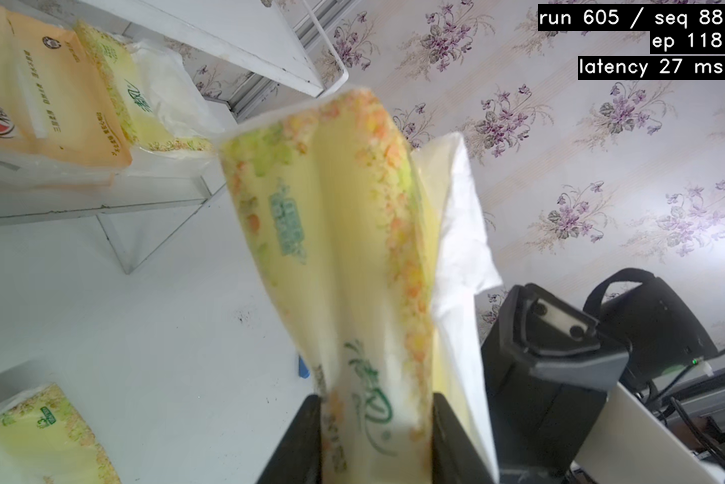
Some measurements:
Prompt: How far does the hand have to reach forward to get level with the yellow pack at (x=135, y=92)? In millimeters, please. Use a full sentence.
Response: The approach-axis offset between the TCP and the yellow pack at (x=135, y=92) is 262 millimeters.

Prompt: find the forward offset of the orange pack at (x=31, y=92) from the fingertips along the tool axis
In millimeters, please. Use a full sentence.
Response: Along the gripper's pointing direction, the orange pack at (x=31, y=92) lies ahead of the fingertips by 181 millimeters.

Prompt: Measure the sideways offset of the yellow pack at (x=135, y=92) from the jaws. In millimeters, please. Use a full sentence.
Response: To be in line with the yellow pack at (x=135, y=92), the fingertips should slide 220 millimeters to the left.

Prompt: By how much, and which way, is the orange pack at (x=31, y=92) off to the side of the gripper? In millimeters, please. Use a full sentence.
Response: The arm's lateral step to align the jaws with the orange pack at (x=31, y=92) is 237 millimeters to the left.

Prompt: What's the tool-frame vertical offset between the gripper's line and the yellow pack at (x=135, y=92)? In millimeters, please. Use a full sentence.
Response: In the tool frame, the up-or-down offset from the tool line to the yellow pack at (x=135, y=92) is 44 millimeters up.

